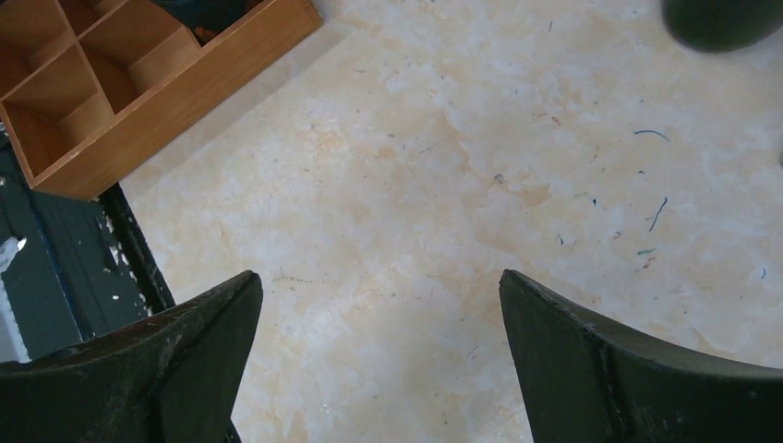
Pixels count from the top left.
Query: Before grasping the green bottle, does the gripper need to go left? Reply YES or NO.
Result: NO
Query: What left-right shift would put the TCP in line with the wooden tray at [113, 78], in inches? Count left as positive.
Result: +9.0
Query: If the gripper moves 10 inches in the direction it points, is it still short of the green bottle, or not? Reply YES or NO.
Result: NO
